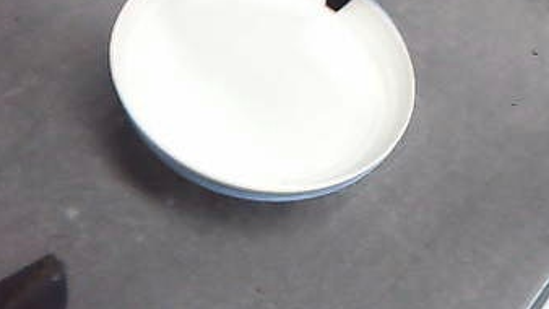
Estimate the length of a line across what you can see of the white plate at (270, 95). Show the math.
True size ≈ 21.8 cm
Edge pixels: (112, 76), (413, 76)
Apparent size = 413 - 112 = 301 px
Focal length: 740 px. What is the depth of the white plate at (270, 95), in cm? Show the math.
Depth = focal length · true size / apparent size = 740 · 21.8 / 301 = 53.6 cm
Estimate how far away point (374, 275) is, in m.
0.52
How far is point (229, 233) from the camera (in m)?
0.53
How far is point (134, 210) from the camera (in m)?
0.54
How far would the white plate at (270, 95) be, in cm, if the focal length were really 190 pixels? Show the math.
Depth = focal length · true size / apparent size = 190 · 21.8 / 301 = 13.8 cm
